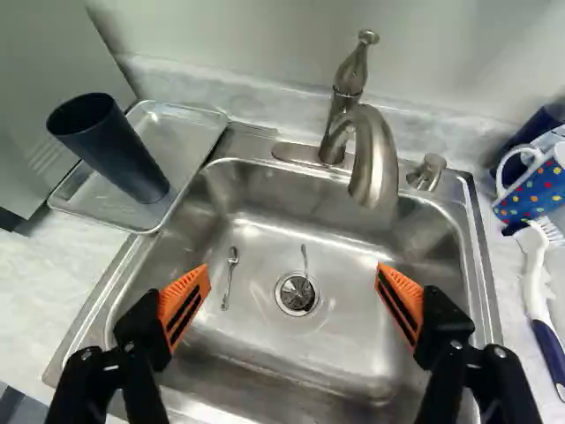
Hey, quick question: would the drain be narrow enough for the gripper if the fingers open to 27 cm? Yes
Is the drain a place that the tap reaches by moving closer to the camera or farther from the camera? Farther
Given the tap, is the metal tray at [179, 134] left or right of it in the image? Left
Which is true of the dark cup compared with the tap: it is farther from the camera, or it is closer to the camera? Farther
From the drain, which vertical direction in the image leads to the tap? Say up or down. Up
